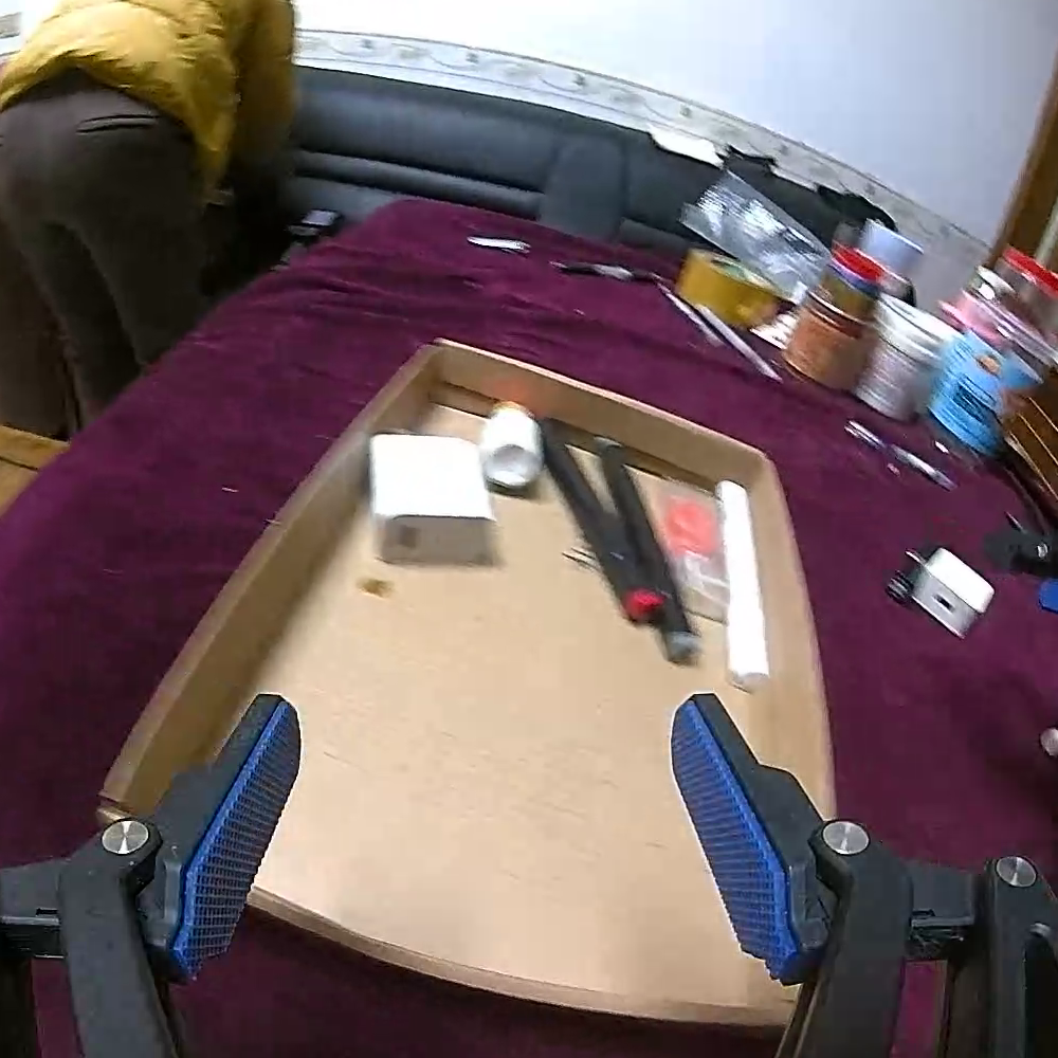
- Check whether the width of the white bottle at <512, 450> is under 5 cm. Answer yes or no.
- yes
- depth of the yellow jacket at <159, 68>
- roughly 57 cm
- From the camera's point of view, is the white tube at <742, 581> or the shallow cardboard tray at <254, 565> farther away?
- the white tube
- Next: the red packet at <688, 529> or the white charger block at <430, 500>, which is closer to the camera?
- the white charger block
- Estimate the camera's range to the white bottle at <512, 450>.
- roughly 30 cm
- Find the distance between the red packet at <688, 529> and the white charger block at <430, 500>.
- roughly 14 cm
